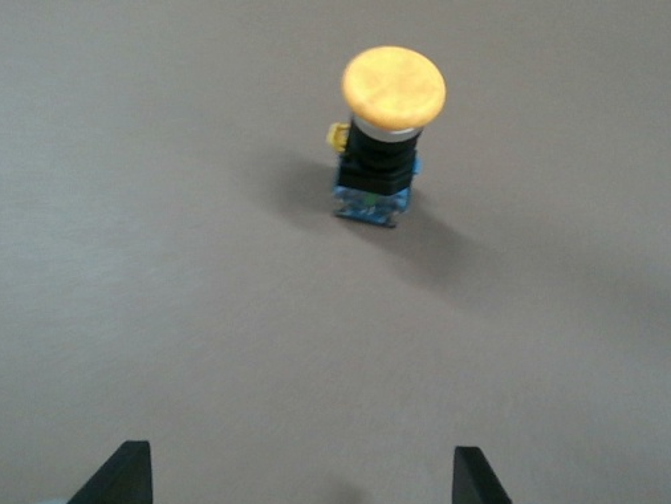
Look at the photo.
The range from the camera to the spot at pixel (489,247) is 24.6cm.
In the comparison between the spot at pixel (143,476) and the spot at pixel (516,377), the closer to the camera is the spot at pixel (143,476).
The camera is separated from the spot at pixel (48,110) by 26.1cm.
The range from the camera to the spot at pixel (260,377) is 20.7cm.
